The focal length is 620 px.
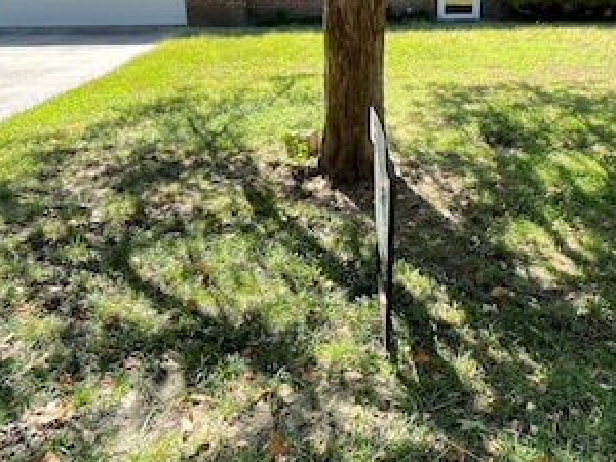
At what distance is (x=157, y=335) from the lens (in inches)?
132

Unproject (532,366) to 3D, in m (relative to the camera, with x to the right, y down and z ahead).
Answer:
(1.08, 0.64, 2.96)

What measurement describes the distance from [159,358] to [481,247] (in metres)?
2.05

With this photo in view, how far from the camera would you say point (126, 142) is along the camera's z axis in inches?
237

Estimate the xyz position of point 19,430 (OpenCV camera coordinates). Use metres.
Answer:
(-1.18, 0.81, 2.84)

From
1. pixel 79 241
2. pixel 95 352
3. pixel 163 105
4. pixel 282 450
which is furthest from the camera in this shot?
pixel 163 105

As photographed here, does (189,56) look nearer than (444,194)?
No

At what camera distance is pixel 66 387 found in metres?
3.05

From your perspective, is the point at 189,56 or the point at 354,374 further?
the point at 189,56

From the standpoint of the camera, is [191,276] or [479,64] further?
[479,64]

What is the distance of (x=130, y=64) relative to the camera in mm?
9678

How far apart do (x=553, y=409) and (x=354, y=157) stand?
2.53 m

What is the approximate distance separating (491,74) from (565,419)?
642cm

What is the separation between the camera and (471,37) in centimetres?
1096

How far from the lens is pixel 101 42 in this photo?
1232 centimetres

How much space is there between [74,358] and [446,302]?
1911 millimetres

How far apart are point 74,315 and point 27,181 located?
2.11 meters

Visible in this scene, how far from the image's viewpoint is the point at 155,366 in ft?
10.3

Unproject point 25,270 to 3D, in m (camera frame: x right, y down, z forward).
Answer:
(-1.67, 0.21, 3.98)

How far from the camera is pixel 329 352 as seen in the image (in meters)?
3.14

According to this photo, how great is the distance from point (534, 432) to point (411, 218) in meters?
1.97

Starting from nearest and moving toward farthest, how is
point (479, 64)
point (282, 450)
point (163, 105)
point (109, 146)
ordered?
point (282, 450) < point (109, 146) < point (163, 105) < point (479, 64)

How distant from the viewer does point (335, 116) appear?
4.59 meters
